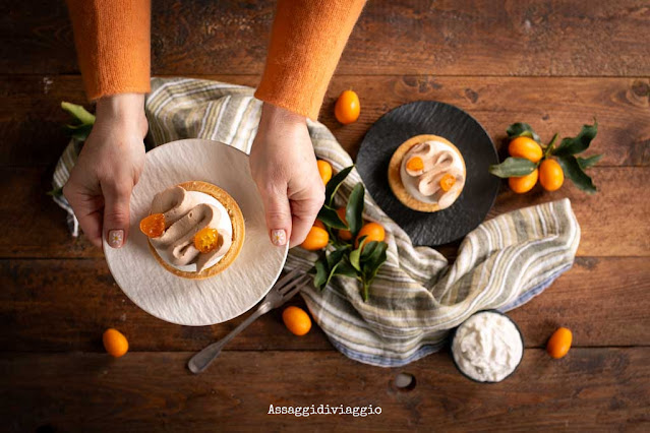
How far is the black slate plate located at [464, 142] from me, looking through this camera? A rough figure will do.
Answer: 81 cm
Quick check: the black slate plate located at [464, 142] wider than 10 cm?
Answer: Yes
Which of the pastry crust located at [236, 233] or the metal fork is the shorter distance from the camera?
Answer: The pastry crust
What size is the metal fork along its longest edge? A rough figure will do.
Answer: 18 cm
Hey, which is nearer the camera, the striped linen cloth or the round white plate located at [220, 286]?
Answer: The round white plate
